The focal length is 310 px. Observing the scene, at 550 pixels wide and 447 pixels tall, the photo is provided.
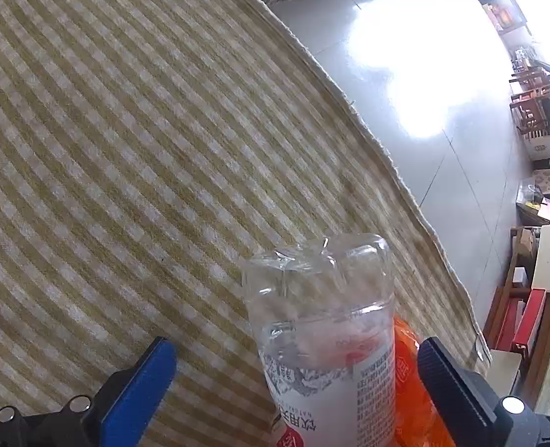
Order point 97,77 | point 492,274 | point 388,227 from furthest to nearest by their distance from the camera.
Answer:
point 492,274 > point 388,227 > point 97,77

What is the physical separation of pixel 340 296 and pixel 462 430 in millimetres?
59

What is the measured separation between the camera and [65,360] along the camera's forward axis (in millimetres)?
86

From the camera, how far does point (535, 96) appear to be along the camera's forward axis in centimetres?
171.4

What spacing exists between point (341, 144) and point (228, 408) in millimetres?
146

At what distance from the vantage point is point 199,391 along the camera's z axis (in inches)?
4.33

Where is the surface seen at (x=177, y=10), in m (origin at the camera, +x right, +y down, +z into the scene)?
(-0.051, -0.110, 0.122)

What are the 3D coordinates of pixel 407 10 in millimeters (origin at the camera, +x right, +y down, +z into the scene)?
(641, -1124, 1174)

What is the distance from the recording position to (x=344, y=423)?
8.5 cm

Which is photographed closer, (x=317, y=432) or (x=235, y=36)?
(x=317, y=432)

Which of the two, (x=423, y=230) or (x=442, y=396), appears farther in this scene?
(x=423, y=230)

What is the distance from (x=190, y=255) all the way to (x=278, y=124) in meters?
0.07

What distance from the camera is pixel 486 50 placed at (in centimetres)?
186.6

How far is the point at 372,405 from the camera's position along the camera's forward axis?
88 millimetres

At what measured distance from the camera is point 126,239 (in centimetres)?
10.5

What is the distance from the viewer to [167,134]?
117 mm

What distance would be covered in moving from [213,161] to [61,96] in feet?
0.24

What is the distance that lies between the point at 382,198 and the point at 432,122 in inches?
44.80

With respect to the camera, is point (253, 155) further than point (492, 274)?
No

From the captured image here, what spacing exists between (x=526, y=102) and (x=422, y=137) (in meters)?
1.96

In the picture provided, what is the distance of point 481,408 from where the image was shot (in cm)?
5.8

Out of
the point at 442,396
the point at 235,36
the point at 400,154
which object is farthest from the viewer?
the point at 400,154

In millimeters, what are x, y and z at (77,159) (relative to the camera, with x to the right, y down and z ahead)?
(-76, -27, 98)
